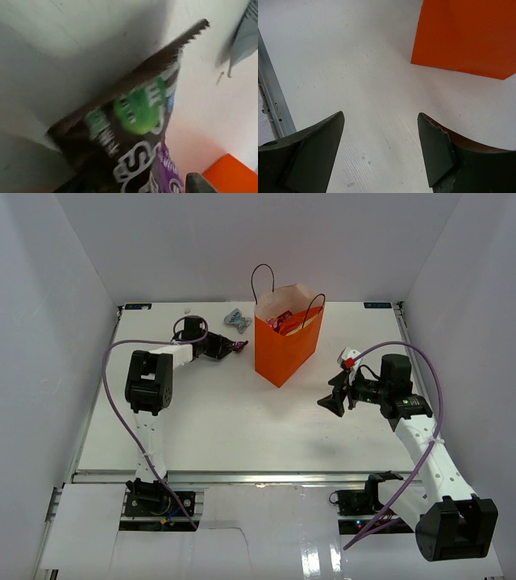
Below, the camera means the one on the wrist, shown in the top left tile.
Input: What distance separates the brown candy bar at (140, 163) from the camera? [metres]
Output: 0.113
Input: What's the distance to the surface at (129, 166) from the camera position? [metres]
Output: 0.110
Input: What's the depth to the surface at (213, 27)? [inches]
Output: 6.5
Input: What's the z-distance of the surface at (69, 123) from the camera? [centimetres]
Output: 9.5
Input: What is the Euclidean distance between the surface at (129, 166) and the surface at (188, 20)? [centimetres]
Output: 6.7
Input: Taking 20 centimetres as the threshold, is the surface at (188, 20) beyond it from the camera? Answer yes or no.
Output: no
